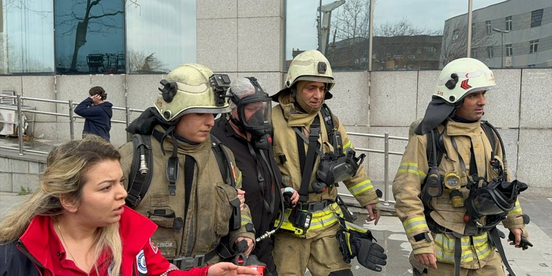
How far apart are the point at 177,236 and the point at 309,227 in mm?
1221

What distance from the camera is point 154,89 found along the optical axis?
30.1 ft

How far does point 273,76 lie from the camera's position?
8.35m

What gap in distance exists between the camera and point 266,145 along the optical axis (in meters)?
2.96

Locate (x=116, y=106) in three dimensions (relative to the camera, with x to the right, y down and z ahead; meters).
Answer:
(-3.53, -0.70, 9.36)

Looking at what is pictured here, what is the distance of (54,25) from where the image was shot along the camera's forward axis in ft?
32.4

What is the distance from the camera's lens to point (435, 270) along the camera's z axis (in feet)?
9.61

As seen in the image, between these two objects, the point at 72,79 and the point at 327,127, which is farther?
the point at 72,79

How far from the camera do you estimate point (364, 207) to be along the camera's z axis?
356cm

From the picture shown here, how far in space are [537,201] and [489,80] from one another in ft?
18.5

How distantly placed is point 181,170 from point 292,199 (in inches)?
41.4

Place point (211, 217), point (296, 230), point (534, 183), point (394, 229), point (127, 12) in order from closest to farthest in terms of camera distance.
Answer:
point (211, 217)
point (296, 230)
point (394, 229)
point (534, 183)
point (127, 12)

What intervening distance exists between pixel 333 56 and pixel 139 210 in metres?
6.89

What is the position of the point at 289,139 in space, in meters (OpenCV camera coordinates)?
(0.11, 0.01, 3.27)

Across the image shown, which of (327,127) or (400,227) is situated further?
(400,227)

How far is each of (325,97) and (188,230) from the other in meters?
1.85

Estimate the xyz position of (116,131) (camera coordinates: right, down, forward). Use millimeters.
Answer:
(-3550, -139, 9422)

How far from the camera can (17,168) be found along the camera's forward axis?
297 inches

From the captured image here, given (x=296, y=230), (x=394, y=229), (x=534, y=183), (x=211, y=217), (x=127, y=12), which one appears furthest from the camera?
(x=127, y=12)

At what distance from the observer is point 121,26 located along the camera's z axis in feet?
31.3

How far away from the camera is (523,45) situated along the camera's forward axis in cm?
781

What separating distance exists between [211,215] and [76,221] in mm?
759
